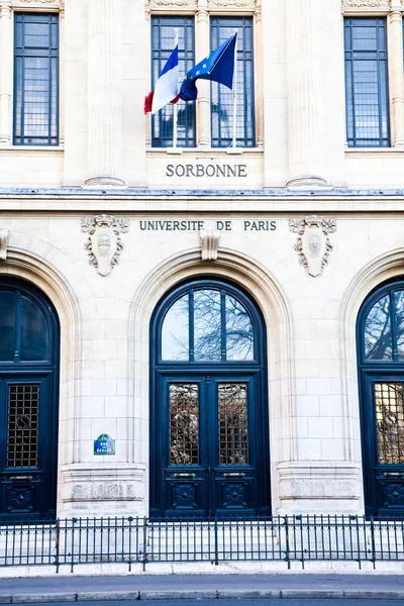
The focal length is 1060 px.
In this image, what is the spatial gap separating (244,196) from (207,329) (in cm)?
350

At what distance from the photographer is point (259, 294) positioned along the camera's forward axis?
26.8 m

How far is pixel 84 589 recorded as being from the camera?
1902 cm

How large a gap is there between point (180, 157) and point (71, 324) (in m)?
5.18

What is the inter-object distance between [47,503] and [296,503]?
6.01 metres

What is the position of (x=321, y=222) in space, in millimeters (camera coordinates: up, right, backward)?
(2005, 2989, -26469)

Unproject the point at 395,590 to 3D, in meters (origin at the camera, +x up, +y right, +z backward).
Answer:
(-5.07, 3.41, -18.70)

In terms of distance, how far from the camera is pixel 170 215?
86.7 ft

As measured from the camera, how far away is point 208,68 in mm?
26172

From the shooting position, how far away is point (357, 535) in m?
22.3

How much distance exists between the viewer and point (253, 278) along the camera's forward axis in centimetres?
2666

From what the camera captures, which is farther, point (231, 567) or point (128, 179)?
point (128, 179)

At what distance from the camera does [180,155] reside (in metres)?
27.2

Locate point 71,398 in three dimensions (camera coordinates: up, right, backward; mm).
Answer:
(-2300, -3152, -25547)

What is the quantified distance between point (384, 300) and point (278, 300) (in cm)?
294

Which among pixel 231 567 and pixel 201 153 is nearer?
pixel 231 567

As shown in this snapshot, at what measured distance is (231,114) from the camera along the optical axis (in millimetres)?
27812

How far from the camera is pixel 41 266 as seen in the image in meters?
26.0

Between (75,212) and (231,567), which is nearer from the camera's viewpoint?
(231,567)

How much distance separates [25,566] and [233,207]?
1022cm

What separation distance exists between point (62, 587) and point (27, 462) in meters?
6.97
